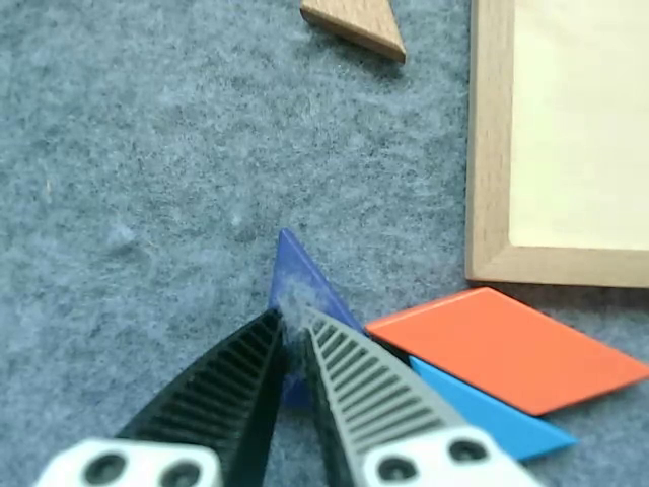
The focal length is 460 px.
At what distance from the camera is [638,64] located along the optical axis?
0.13 metres

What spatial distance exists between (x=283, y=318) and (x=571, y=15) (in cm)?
11.6

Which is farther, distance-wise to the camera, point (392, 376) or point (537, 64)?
point (537, 64)

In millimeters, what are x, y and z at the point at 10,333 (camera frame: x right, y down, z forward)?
(-94, 26, 136)

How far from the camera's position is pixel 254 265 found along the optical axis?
133 mm

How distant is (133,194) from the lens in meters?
0.14

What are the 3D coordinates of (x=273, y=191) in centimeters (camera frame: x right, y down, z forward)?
(-1.5, -1.6, 13.4)

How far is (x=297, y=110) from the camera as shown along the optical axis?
135mm

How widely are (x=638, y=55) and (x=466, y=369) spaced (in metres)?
0.10

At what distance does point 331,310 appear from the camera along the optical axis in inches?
4.79

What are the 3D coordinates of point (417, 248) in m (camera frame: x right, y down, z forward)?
(0.026, 0.001, 0.130)

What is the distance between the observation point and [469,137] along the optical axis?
0.422ft

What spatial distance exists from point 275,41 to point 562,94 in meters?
0.08

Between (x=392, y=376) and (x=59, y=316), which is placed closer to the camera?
(x=392, y=376)

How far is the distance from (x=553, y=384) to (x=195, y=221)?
10.7cm

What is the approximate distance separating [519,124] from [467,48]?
2.7 cm

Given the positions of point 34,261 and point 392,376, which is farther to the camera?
point 34,261

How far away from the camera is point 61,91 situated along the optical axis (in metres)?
0.14

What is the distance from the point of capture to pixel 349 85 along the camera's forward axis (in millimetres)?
134

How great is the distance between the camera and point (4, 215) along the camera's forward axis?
0.14 meters

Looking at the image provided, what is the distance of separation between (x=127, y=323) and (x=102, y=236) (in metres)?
0.03
